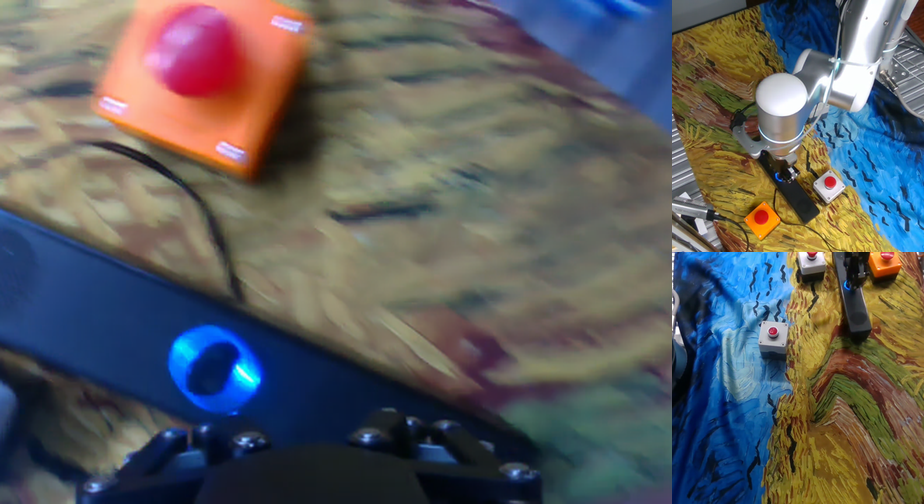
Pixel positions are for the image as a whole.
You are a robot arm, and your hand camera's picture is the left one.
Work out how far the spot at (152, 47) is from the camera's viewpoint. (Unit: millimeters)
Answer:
266 millimeters.
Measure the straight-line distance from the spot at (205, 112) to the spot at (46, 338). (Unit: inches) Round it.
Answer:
5 inches.
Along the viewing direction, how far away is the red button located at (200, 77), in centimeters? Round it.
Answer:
26 centimeters.
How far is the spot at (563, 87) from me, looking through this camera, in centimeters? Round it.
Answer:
36 centimeters.
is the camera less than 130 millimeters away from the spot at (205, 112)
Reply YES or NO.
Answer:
NO.
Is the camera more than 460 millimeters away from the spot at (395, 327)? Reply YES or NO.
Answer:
NO.
